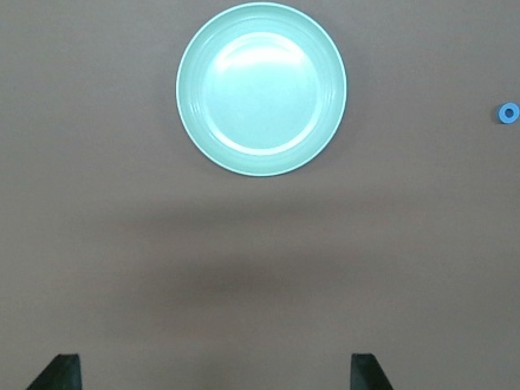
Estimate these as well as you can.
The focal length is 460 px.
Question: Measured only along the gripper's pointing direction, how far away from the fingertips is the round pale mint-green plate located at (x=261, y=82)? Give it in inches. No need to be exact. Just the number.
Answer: 16

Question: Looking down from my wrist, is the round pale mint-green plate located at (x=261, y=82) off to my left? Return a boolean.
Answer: false

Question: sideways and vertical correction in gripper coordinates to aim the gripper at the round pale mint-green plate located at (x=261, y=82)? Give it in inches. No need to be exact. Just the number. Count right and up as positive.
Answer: 1, 6

